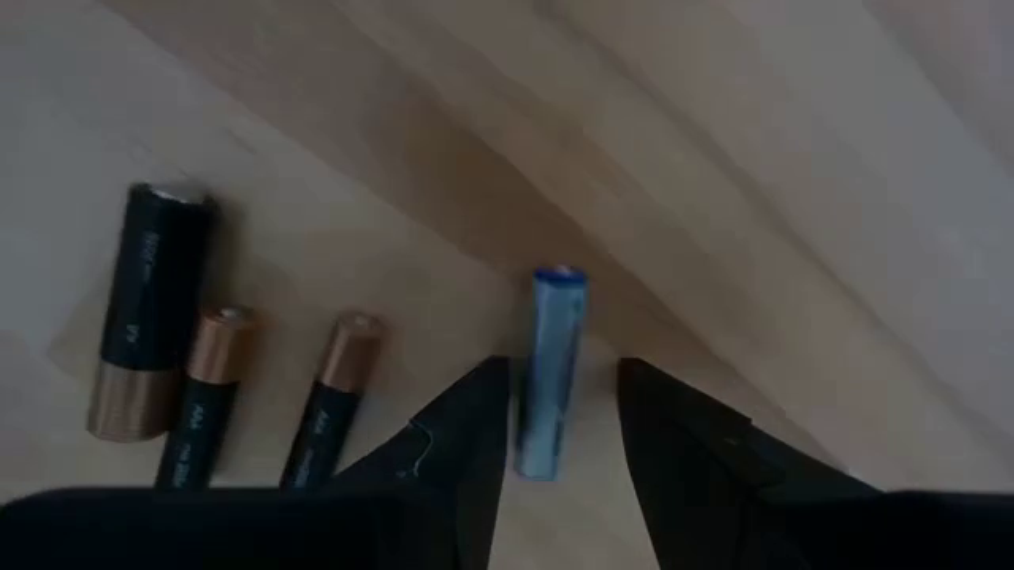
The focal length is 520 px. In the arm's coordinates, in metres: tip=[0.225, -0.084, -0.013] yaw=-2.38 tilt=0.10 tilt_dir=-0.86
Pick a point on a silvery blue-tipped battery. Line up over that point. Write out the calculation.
Silvery blue-tipped battery: pixel (561, 282)
Spot straight below the gripper: (560, 377)
Gap right in the picture ≈ -0.001 m
Gap up in the picture ≈ 0.022 m
Picture right, in the arm's axes = (cos(yaw), sin(yaw)) = (cos(-2.38), sin(-2.38)) = (-0.724, -0.690)
Picture up, in the arm's axes = (-sin(yaw), cos(yaw)) = (0.690, -0.724)
Move = gap right × picture right + gap up × picture up = -0.001 × (-0.724, -0.690) + 0.022 × (0.690, -0.724) = (0.016, -0.015) m
Target = tip + move = (0.225, -0.084) + (0.016, -0.015) = (0.241, -0.099) m
Length of the move = √(0.016² + (-0.015)²) = 0.022 m
Lined up to begin with (within 0.02 m)? 0.022 ≥ 0.02, so no
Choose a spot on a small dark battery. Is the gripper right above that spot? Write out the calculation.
Small dark battery: pixel (170, 211)
Spot straight below the gripper: (560, 377)
Gap right in the picture ≈ -0.069 m
Gap up in the picture ≈ 0.036 m
Picture right, in the arm's axes = (cos(yaw), sin(yaw)) = (cos(-2.38), sin(-2.38)) = (-0.724, -0.690)
Picture up, in the arm's axes = (-sin(yaw), cos(yaw)) = (0.690, -0.724)
Move = gap right × picture right + gap up × picture up = -0.069 × (-0.724, -0.690) + 0.036 × (0.690, -0.724) = (0.075, 0.022) m
Target = tip + move = (0.225, -0.084) + (0.075, 0.022) = (0.300, -0.062) m
Length of the move = √(0.075² + 0.022²) = 0.078 m
Lined up (within 0.02 m)? 0.078 ≥ 0.02, so no
